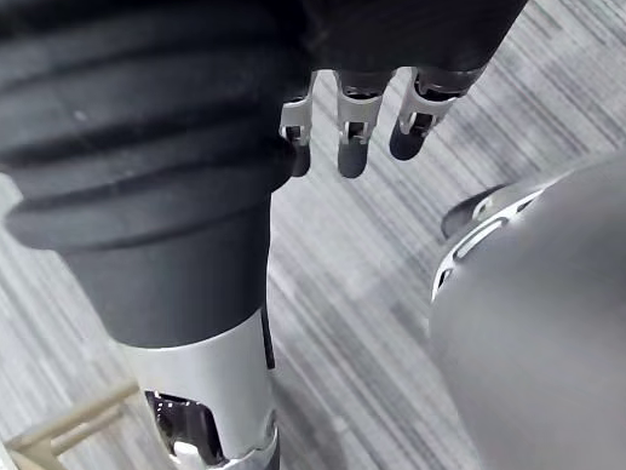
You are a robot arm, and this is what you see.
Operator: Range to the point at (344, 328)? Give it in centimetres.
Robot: About 65.4 centimetres.
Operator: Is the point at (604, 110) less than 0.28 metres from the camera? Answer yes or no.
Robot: No.
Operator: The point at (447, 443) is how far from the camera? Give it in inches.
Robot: About 23.5 inches.
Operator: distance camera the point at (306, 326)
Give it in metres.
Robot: About 0.679 metres.
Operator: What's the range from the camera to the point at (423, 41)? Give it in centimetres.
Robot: About 8.1 centimetres.
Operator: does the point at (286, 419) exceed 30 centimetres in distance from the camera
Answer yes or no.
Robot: Yes.
